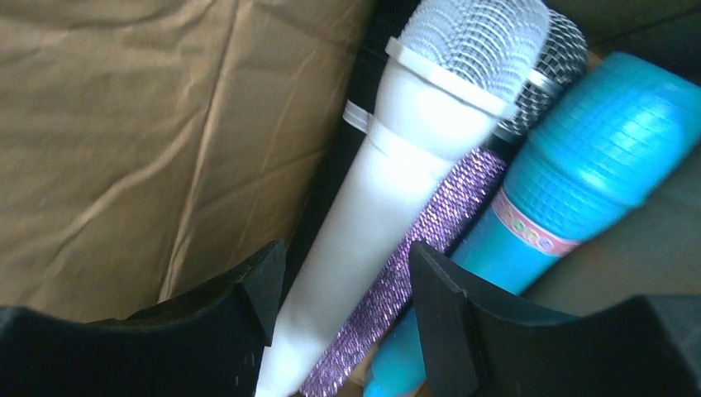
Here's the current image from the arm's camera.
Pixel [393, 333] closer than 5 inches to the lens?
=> no
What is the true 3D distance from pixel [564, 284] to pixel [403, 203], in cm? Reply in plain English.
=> Measured point to point, pixel [564, 284] and pixel [403, 203] are 7.4 centimeters apart.
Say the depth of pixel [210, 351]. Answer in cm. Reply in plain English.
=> The camera is separated from pixel [210, 351] by 7.2 centimeters.
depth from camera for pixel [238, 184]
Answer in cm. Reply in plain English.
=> The camera sees pixel [238, 184] at a depth of 12.3 centimeters.
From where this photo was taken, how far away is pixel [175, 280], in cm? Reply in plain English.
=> Pixel [175, 280] appears at a camera distance of 11.8 centimeters.
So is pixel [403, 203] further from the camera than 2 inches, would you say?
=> yes
